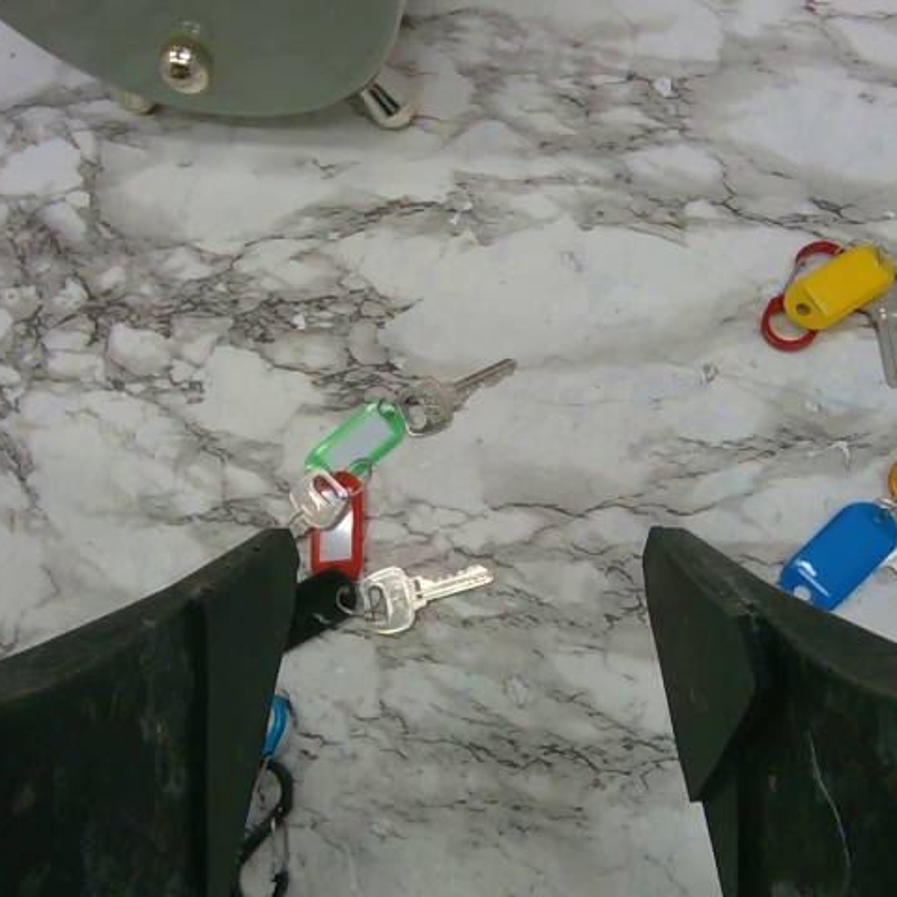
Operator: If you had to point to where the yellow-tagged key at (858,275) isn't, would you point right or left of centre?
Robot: left
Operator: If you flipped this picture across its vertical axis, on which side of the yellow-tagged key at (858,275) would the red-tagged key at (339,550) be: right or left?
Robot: right
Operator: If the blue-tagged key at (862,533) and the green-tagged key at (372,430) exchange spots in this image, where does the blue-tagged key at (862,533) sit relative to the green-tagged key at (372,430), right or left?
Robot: left
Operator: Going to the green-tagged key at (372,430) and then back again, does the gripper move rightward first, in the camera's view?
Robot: no
